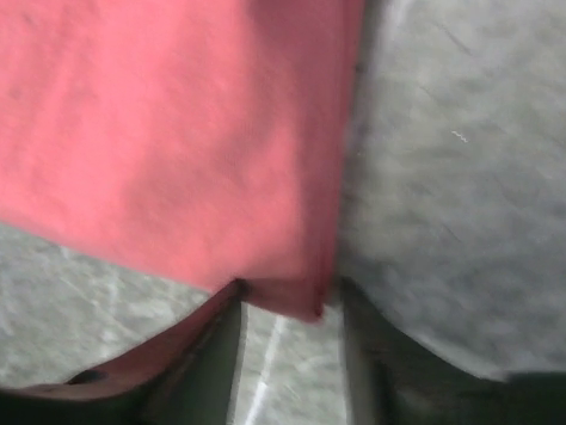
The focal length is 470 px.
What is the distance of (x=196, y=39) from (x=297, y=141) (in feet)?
0.11

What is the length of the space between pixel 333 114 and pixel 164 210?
6.0 centimetres

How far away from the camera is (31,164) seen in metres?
0.17

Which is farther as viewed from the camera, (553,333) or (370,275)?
(370,275)

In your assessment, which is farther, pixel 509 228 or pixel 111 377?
pixel 509 228

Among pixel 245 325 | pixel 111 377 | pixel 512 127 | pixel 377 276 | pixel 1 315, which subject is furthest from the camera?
pixel 1 315

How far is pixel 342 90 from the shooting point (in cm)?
11.6

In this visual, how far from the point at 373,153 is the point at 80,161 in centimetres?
9.1

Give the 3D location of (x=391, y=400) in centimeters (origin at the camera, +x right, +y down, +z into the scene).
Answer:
(1.5, 2.5, 6.2)

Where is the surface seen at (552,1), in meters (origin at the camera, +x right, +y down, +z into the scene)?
(0.056, -0.044, 0.095)

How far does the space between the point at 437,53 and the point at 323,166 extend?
38mm

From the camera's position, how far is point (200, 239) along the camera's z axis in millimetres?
142

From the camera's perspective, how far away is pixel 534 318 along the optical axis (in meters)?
0.12

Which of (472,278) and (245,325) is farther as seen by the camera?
(245,325)

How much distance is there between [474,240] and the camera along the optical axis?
122mm

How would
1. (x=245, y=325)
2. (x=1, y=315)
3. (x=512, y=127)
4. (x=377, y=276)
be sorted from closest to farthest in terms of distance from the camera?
(x=512, y=127)
(x=377, y=276)
(x=245, y=325)
(x=1, y=315)

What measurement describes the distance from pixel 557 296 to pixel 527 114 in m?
0.05

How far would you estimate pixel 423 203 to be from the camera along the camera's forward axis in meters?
0.12

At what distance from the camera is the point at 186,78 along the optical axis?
123 mm

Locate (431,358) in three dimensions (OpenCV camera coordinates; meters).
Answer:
(0.027, 0.027, 0.084)

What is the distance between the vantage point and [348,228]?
0.14 metres

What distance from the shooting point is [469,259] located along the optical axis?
12.5 centimetres
